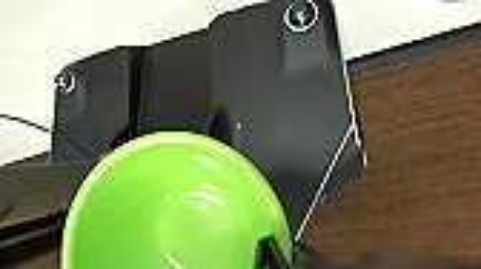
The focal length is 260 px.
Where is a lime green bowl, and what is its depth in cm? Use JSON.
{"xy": [176, 207], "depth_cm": 19.1}
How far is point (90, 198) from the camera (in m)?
0.166
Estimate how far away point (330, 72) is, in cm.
40.8
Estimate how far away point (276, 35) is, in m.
0.446
